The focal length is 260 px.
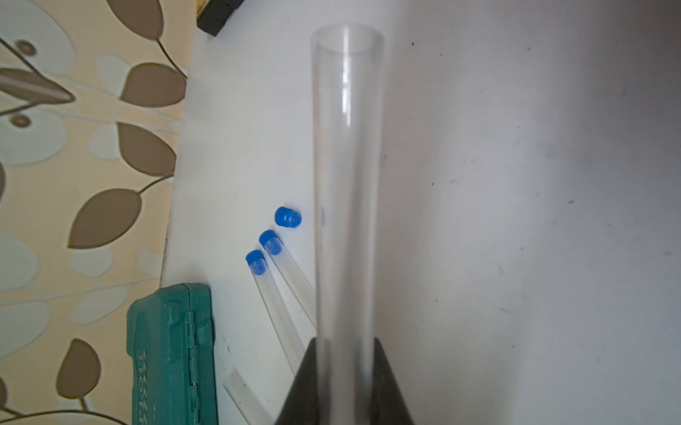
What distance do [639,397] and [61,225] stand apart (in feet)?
2.027

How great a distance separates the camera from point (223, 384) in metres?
0.301

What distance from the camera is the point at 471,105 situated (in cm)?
13.4

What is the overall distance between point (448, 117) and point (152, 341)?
0.380 meters

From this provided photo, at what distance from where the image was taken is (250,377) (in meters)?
0.265

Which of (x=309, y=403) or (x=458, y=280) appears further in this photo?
(x=458, y=280)

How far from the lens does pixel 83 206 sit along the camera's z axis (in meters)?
0.411

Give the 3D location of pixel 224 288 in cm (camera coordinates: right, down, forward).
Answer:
(-13.8, 8.4, 31.0)

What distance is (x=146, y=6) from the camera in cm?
41.0

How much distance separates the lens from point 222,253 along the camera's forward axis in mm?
317

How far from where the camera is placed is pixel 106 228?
43.6cm

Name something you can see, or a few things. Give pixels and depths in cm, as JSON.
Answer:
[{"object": "green case", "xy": [169, 355], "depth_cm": 28.2}, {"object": "bare tube", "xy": [241, 391], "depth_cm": 27.5}, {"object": "loose stopper", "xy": [288, 217], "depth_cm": 21.8}]

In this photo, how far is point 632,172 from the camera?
95 mm

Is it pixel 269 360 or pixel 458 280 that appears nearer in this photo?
pixel 458 280

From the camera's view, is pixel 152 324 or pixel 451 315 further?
pixel 152 324

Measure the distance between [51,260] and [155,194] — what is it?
6.32 inches

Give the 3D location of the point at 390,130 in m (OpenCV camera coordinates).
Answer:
(0.033, -0.051, 0.167)

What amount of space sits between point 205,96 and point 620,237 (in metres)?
0.455
